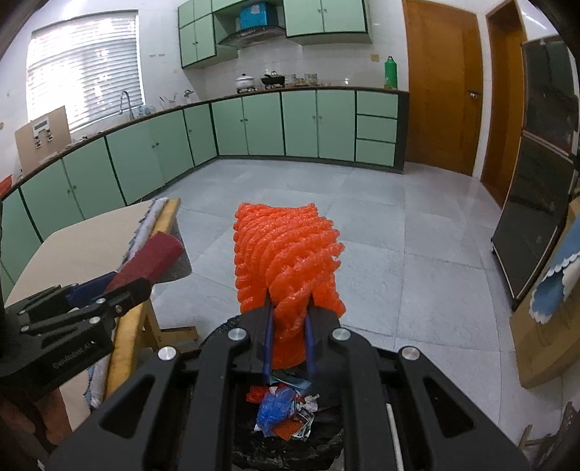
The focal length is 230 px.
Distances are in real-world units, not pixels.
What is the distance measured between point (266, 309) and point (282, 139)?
2.279m

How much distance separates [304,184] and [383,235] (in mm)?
820

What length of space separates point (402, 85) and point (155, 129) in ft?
8.121

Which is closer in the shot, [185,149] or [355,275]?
[355,275]

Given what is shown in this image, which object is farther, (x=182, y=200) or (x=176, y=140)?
(x=176, y=140)

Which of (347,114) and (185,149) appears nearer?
(347,114)

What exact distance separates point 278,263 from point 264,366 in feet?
0.158

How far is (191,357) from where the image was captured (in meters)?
0.070

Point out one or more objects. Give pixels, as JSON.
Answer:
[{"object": "orange foam net", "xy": [286, 257]}]

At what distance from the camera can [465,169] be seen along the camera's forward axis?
1885mm

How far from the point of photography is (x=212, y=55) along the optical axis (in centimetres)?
189.0

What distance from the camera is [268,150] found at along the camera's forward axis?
89.79 inches

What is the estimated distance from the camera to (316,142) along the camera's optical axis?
6.626 feet

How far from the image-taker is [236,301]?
86.2 cm

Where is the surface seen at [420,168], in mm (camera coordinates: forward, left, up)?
(1974, -1334, 691)

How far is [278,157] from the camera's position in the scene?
7.522 feet

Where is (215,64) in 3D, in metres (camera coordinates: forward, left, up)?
(2.329, 1.017, 2.348)

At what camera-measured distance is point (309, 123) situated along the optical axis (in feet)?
6.348
